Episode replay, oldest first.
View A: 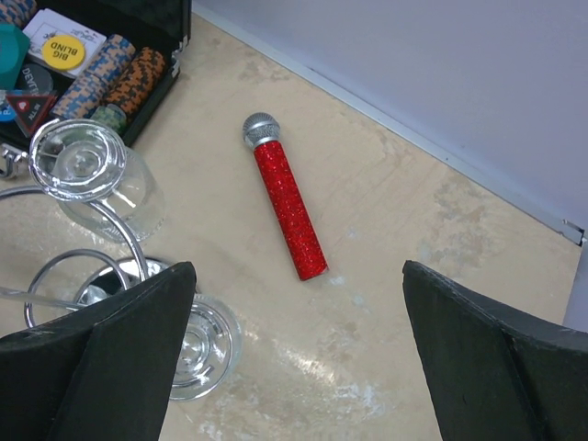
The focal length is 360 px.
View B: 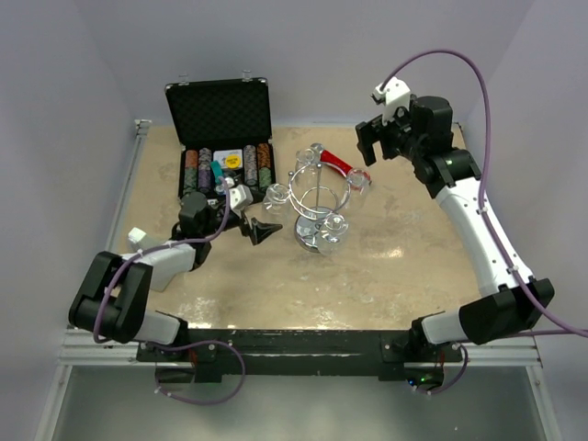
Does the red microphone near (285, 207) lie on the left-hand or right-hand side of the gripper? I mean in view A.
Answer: Left
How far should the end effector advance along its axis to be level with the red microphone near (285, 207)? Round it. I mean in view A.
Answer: Approximately 23 cm
